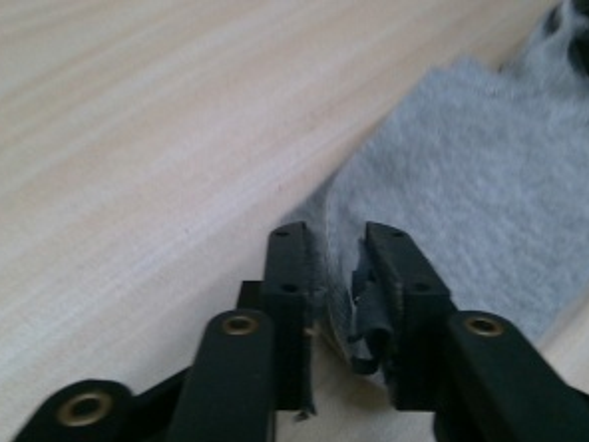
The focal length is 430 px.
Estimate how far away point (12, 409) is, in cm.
10.9
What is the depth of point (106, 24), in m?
0.175
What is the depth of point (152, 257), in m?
0.132
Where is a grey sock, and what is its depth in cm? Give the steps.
Location: (508, 164)
Edge pixels: (392, 111), (576, 295)
Size in the image = √((576 - 392)² + (295 - 111)²) = 260 px
Real size ≈ 8.7 cm
Distance = focal length × real size / size in the image = 430 × 8.7 / 260 = 14.4 cm
